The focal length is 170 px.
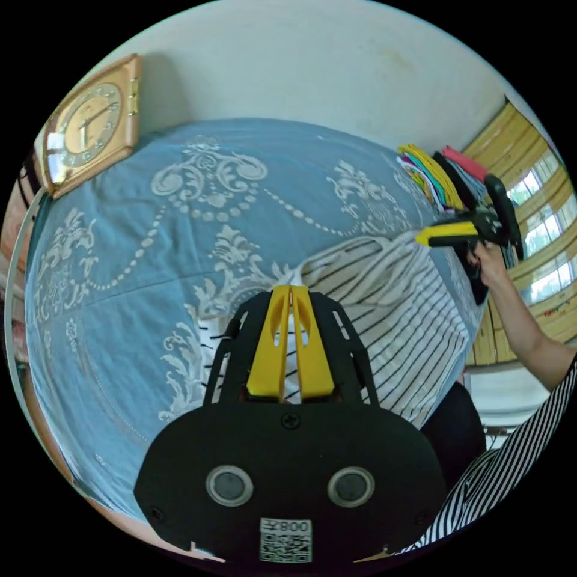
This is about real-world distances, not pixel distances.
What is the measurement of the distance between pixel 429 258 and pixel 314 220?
0.42 metres

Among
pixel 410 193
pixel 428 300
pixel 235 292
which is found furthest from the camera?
pixel 410 193

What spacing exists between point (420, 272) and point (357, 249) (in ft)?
0.77

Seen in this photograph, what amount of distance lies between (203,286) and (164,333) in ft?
0.33

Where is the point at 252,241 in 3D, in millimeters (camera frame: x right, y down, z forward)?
(-75, -94, 304)

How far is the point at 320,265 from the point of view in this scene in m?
0.31

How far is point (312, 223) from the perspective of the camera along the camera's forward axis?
1.170 feet

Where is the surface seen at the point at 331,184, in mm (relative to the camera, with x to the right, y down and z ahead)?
(113, -311, 424)

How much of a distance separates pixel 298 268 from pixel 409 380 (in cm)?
35.0

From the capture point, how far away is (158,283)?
0.762ft

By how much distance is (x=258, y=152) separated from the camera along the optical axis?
38.7cm

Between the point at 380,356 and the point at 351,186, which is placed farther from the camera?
the point at 351,186

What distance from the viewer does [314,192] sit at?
391 mm

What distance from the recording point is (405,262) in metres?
0.40

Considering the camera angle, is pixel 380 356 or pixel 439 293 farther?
pixel 439 293

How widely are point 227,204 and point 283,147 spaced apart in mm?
315

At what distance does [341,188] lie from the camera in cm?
43.2

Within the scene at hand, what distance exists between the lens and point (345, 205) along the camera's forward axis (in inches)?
16.20

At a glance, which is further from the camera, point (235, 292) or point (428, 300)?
point (428, 300)

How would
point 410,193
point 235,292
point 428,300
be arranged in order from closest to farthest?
point 235,292
point 428,300
point 410,193

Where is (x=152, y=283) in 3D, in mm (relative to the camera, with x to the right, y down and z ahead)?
(-238, -13, 229)

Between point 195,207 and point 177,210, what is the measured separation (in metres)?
0.04

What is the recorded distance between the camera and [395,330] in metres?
0.32
